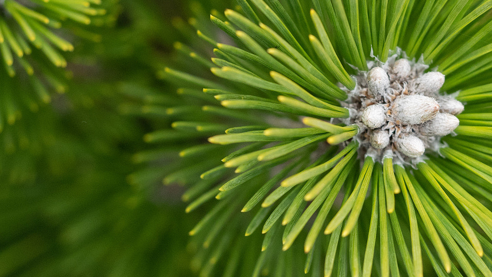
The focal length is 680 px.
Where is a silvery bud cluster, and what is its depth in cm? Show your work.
Pixel: (401, 110)
Endpoints: (347, 98), (458, 121)
Apparent size = sqrt((458 - 347)^2 + (121 - 98)^2) = 113 px
Physical size: about 1.8 cm
Distance = focal length * physical size / apparent size = 680 * 1.8 / 113 = 10.8 cm
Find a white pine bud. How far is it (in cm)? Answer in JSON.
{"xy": [414, 108], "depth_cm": 10.6}
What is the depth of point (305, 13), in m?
0.116
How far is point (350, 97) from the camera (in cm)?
11.3
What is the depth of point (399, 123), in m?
0.110
